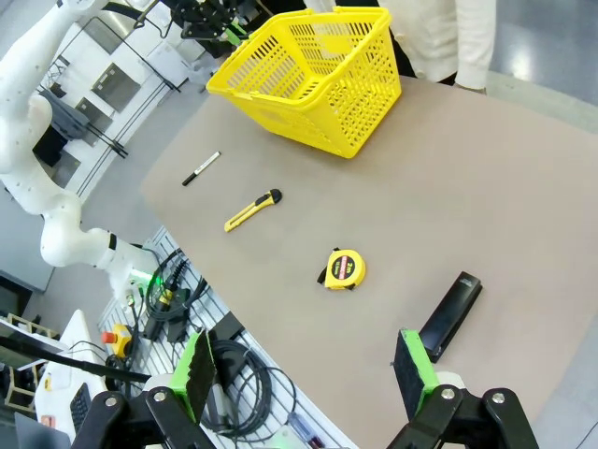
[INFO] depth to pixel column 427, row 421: 3.1 in
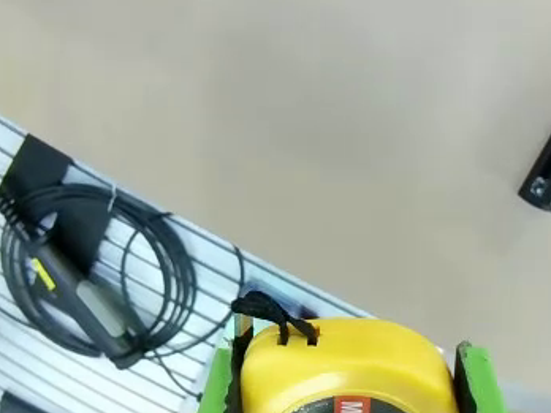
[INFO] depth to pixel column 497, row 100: 16.2 in
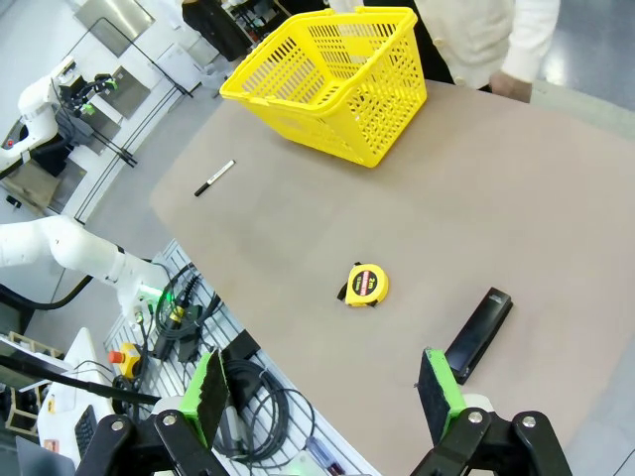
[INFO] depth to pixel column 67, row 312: 130.3 in
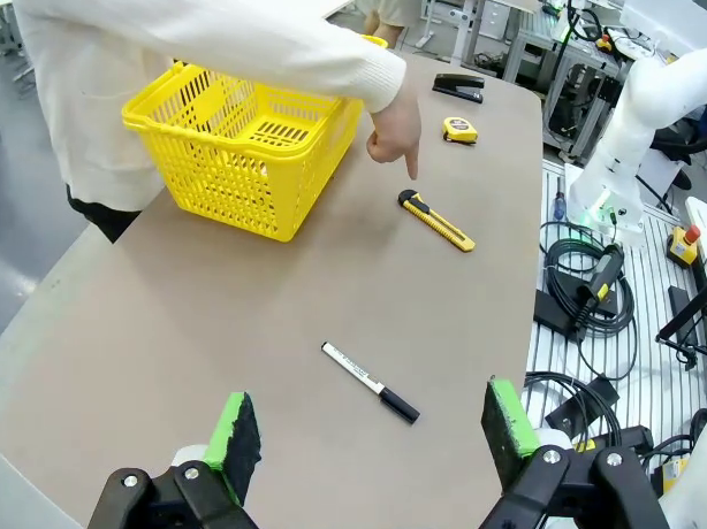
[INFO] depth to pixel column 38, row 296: 58.1 in
